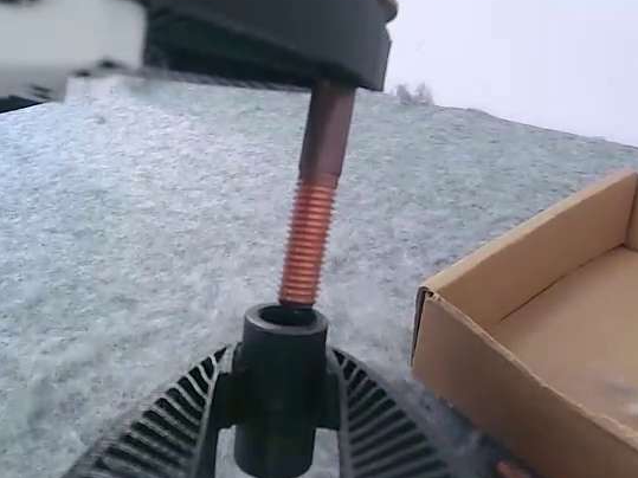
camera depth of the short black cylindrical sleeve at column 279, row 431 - 11.2 cm
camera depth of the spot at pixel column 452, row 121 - 43.5 cm
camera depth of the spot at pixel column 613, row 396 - 18.9 cm
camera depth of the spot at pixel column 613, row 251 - 26.3 cm
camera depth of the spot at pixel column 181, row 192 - 34.7 cm
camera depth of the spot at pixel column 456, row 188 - 33.6 cm
